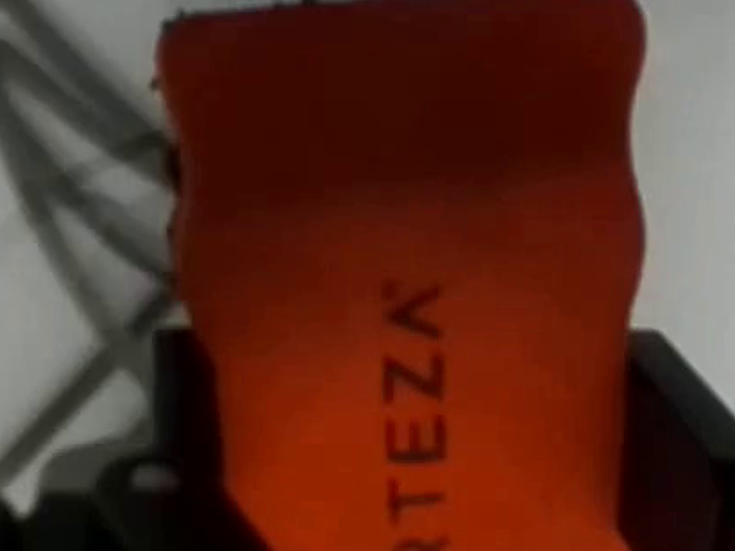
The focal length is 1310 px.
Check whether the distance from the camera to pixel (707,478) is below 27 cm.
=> yep
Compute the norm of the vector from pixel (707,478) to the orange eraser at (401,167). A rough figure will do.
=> roughly 5 cm
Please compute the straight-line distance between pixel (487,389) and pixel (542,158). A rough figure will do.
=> roughly 3 cm
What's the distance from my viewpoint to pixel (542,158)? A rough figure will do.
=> roughly 16 cm
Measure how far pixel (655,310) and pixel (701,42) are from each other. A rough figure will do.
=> roughly 5 cm
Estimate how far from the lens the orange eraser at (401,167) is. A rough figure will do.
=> roughly 16 cm
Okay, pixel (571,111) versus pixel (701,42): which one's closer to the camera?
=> pixel (571,111)
